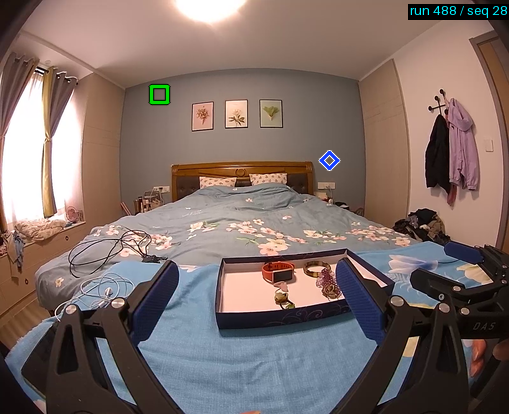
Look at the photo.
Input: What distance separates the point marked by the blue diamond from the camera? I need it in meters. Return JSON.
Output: {"answer_m": 2.47}
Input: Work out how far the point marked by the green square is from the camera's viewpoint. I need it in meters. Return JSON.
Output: {"answer_m": 2.24}
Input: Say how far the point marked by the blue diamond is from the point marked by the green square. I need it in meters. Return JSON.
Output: {"answer_m": 2.58}
